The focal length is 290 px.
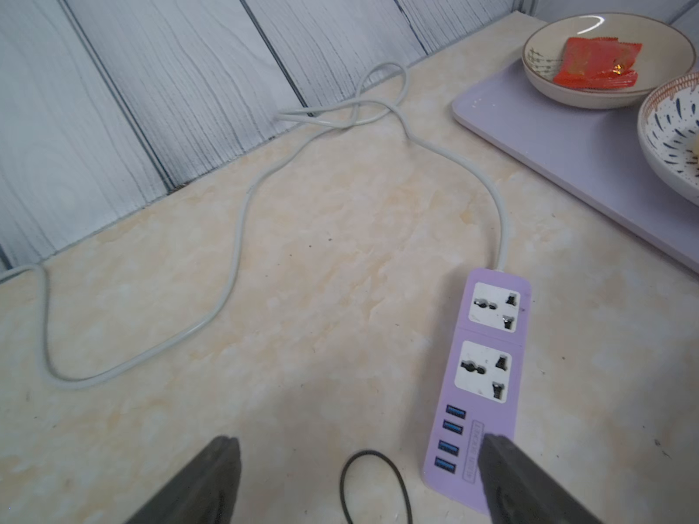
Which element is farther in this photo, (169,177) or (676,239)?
(169,177)

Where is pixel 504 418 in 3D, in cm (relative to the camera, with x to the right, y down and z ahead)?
(9.5, 9.0, 18.0)

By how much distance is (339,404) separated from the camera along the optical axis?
0.223m

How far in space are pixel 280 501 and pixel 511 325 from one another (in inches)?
7.72

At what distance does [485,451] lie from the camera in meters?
0.087

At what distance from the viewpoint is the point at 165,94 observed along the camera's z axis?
36.0cm

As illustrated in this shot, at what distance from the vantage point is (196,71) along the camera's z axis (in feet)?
1.199

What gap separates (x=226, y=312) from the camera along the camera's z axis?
0.275 metres

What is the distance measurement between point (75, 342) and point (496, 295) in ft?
1.257

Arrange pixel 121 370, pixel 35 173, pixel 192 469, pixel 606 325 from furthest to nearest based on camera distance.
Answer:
pixel 35 173 → pixel 121 370 → pixel 606 325 → pixel 192 469

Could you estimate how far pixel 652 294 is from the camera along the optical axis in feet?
0.779

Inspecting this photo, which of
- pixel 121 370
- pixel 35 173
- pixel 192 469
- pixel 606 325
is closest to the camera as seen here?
pixel 192 469

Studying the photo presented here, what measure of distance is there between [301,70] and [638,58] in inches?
16.07

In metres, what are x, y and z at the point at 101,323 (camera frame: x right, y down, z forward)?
(-0.247, 0.057, 0.285)

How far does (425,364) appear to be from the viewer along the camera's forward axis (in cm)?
23.0

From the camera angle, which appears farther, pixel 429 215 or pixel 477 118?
pixel 477 118

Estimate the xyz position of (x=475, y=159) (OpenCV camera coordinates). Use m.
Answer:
(0.142, -0.108, 0.336)

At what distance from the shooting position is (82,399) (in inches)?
9.76

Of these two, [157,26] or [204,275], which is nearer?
[204,275]

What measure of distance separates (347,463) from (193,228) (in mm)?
278

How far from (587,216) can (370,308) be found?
220mm

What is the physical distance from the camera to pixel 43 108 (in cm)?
31.5

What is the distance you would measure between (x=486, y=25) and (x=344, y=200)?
43.5cm
